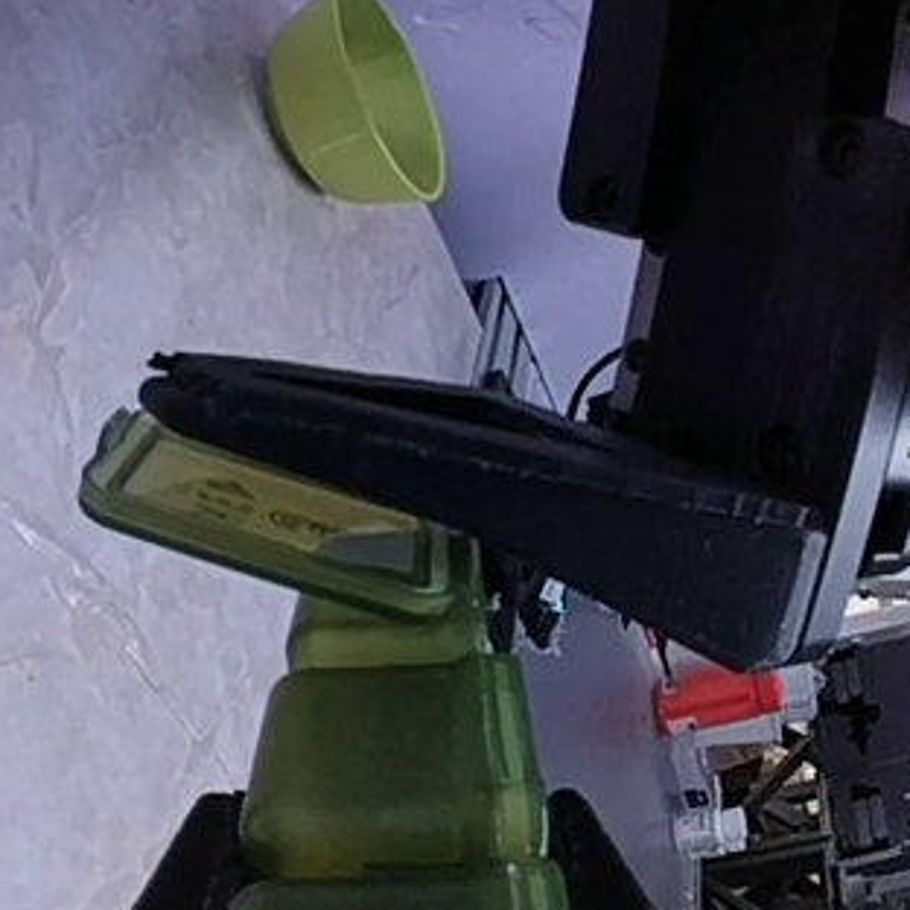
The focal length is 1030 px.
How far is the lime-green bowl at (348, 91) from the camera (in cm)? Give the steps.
True size: about 9.5 cm
Opposite edges: (302, 11), (397, 201)
Size in the image = sqrt((397 - 302)^2 + (201 - 11)^2) = 212 px
Depth = focal length * true size / size in the image = 1030 * 9.5 / 212 = 46.2 cm
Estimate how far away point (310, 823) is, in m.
0.07
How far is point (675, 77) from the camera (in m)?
0.15
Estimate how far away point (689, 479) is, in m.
0.11
